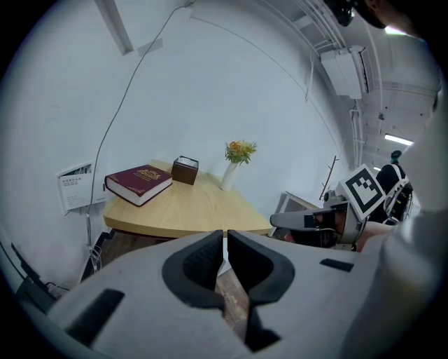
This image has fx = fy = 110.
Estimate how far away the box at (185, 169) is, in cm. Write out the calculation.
Real span ≈ 12.7 cm
Edges: (172, 166), (197, 173)
Span in pixels = √((197 − 172)² + (173 − 166)²) = 26 px
Depth = focal length × real span / span in pixels = 110 × 12.7 / 26 = 53.7 cm
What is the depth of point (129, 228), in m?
0.193
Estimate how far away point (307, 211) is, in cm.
13.2
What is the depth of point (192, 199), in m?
0.410
